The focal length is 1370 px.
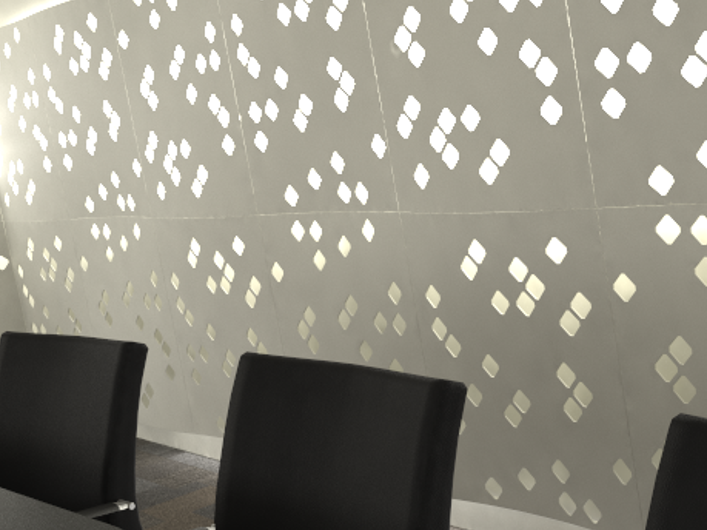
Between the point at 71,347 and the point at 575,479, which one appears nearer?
the point at 71,347

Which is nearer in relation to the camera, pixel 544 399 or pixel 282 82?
pixel 544 399

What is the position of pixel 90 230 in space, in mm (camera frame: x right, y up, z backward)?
(-834, 109, -4333)

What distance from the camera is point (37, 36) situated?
4.28 meters

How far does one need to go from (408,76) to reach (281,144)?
22.3 inches

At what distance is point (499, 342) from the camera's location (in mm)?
2765

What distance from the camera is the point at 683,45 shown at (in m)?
2.22

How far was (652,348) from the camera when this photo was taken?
7.97 feet

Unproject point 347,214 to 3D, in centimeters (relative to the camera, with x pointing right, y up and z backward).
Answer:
(-1, 12, -315)

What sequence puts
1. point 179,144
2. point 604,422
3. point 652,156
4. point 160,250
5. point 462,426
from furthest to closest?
point 160,250 → point 179,144 → point 462,426 → point 604,422 → point 652,156

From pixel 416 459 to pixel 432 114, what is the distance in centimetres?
148

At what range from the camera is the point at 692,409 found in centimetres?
238

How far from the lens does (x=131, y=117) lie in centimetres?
389

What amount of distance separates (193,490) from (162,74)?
1154 mm

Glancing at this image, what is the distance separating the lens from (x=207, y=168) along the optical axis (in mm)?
3575

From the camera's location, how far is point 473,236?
2733mm

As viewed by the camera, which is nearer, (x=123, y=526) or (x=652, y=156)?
(x=123, y=526)

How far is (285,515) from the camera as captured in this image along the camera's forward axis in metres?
1.60

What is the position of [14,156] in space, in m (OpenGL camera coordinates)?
(-1.15, 0.37, -4.66)

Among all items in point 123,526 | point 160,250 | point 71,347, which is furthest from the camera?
point 160,250

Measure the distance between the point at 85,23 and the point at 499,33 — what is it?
69.6 inches

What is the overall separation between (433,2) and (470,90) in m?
0.20

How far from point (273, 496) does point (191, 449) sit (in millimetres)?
2657
